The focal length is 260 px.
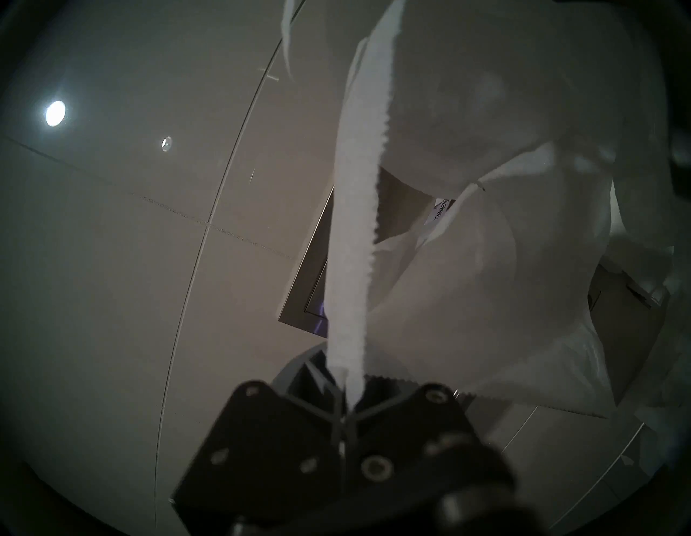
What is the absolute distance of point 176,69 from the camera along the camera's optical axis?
24.6 centimetres

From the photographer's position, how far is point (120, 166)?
0.266 m

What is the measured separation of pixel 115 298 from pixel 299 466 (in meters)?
0.383

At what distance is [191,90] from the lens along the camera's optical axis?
0.254 meters

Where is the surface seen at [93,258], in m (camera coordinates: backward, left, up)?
(-0.287, 0.326, 0.015)

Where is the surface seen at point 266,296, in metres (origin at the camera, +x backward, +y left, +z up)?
(-0.314, 0.095, -0.033)

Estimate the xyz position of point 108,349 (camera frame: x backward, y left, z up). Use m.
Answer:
(-0.316, 0.335, -0.114)

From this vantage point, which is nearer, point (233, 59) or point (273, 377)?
point (233, 59)

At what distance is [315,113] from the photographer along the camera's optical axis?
10.70 inches

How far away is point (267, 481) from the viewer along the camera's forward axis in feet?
0.155

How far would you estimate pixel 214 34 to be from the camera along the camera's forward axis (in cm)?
24.0

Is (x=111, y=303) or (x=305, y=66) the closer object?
(x=305, y=66)

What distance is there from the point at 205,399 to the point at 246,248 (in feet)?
0.741

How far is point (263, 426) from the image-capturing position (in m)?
0.061

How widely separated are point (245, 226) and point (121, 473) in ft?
1.841

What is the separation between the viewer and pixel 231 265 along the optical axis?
303mm

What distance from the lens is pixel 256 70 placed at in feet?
0.839

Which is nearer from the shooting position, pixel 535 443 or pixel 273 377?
pixel 273 377

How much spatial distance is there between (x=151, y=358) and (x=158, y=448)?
0.605 ft

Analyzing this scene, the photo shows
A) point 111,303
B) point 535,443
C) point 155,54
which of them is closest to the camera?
point 155,54

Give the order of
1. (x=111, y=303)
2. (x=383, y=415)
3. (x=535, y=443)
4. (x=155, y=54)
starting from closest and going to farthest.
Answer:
(x=383, y=415) → (x=155, y=54) → (x=111, y=303) → (x=535, y=443)

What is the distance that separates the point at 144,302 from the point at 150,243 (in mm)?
79

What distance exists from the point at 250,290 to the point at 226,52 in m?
0.274
